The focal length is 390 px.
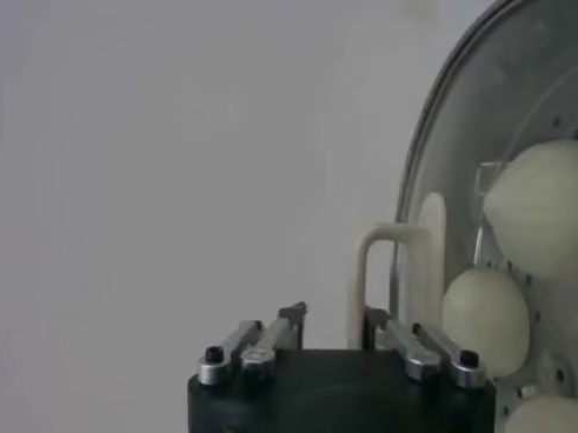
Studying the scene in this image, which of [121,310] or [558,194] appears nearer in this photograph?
[558,194]

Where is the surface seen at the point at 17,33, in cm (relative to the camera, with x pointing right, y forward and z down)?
(-33.4, 49.9, -22.5)

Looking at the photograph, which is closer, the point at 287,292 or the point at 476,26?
the point at 476,26

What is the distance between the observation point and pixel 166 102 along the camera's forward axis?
489mm

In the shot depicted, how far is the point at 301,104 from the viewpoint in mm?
485

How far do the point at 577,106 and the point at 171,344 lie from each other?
472 millimetres

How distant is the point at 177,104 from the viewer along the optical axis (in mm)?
488

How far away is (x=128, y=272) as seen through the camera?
0.489 metres

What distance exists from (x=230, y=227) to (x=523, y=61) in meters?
0.355

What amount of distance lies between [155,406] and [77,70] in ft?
1.398

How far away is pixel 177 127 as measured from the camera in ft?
1.602

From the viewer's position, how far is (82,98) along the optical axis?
49.4 centimetres

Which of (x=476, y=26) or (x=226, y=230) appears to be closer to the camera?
(x=476, y=26)

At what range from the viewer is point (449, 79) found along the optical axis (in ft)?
0.765

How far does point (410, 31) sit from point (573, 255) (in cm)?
39.1

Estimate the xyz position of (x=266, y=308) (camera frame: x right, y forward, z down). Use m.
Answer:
(-0.027, 0.484, 0.115)

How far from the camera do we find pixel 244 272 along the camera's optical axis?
1.590 ft
